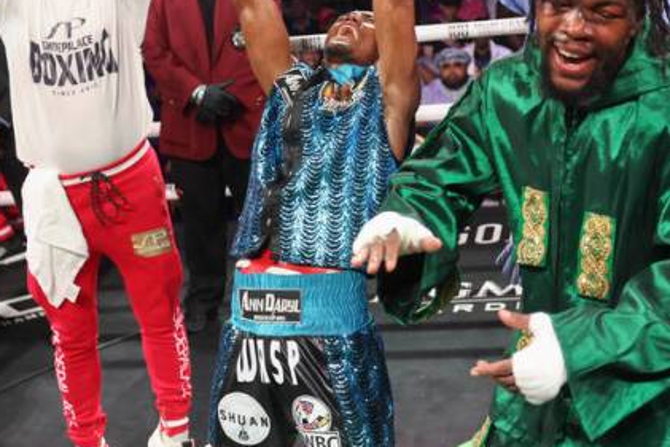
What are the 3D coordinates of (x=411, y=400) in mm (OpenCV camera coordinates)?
(237, 546, 3901)

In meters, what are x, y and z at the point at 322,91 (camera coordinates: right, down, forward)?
(-0.03, -0.30, 2.90)

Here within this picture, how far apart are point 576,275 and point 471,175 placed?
11.5 inches

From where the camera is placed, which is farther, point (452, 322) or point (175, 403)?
point (452, 322)

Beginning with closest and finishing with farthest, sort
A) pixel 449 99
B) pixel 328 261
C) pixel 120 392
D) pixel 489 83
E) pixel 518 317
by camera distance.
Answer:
pixel 518 317
pixel 489 83
pixel 328 261
pixel 120 392
pixel 449 99

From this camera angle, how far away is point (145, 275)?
11.3 feet

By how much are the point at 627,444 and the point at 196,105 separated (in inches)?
107

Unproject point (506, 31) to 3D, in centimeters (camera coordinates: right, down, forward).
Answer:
(63, -70, 459)

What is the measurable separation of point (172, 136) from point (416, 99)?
1.90 m

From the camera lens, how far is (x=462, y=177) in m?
2.35

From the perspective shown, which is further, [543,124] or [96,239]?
[96,239]

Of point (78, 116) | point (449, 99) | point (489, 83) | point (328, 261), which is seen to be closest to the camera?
point (489, 83)

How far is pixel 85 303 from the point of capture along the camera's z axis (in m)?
3.42

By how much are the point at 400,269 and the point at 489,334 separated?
6.67 ft

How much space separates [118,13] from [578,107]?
160cm

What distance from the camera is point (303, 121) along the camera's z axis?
2.90 meters

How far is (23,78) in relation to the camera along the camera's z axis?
3375mm

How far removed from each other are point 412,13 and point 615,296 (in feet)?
3.13

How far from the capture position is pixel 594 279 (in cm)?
215

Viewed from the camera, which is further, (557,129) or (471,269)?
(471,269)

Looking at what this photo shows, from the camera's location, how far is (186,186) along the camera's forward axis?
474cm

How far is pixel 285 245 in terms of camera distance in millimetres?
2870

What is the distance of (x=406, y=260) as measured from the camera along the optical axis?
2333mm
